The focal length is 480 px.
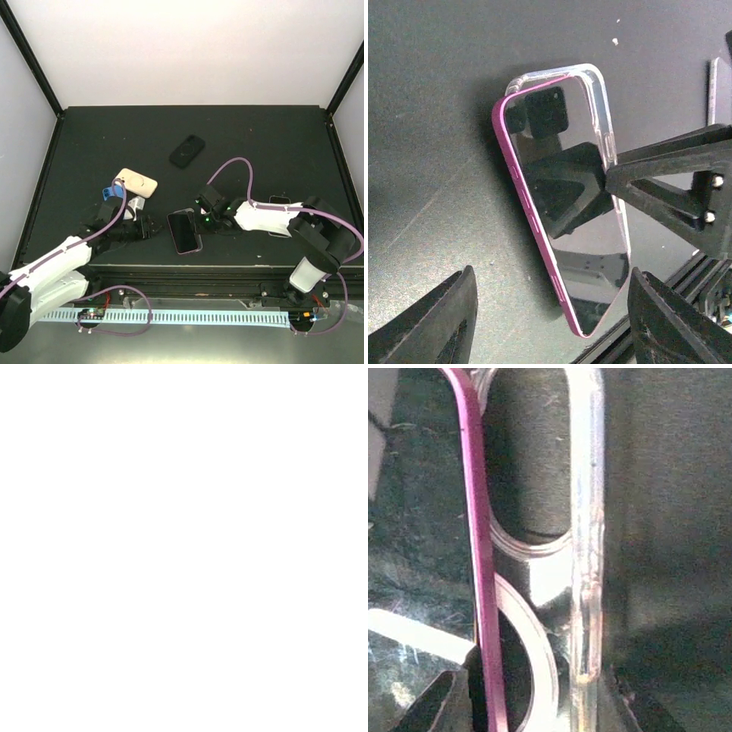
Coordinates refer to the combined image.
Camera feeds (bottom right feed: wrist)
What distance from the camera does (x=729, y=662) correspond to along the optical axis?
0.093 metres

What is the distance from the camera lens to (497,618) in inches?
3.74

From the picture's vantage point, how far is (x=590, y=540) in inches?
3.74

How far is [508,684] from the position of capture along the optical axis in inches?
3.98

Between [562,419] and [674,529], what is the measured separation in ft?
0.099

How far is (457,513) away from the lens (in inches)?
3.49

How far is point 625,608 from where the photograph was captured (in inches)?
3.86

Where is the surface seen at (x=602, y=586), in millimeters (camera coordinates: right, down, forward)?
(10, 7, 98)

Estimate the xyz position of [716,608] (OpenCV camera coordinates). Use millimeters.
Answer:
(31, 11, 92)

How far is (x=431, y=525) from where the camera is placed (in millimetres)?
91

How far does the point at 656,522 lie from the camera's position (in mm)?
92

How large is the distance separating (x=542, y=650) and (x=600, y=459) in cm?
4.0

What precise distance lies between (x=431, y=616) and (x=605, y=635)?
3.6 centimetres

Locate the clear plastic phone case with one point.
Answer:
(585,453)

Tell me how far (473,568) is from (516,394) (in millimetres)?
36
